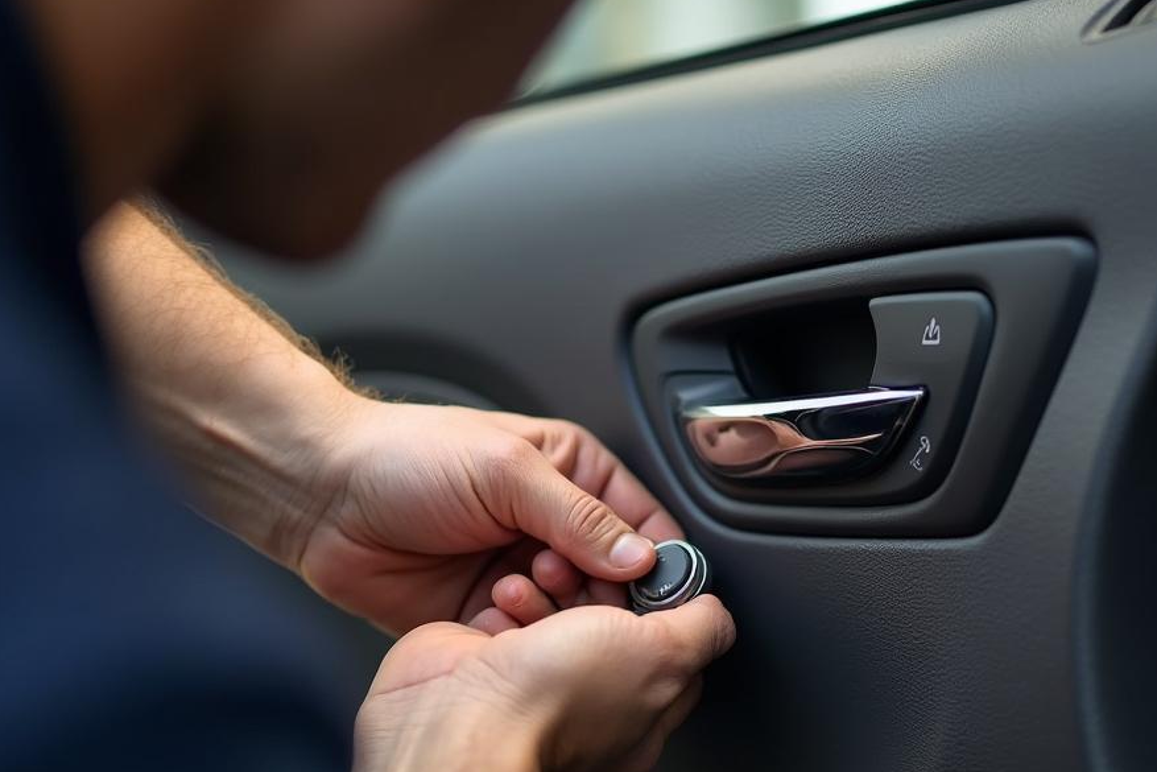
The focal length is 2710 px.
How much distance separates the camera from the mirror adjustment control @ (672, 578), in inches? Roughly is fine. 38 inches
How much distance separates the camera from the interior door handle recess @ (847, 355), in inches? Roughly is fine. 38 inches
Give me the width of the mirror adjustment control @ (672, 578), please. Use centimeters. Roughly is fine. 3 centimeters
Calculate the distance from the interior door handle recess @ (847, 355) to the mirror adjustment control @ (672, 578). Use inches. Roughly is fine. 4 inches
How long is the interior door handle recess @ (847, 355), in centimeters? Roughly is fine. 15 centimeters
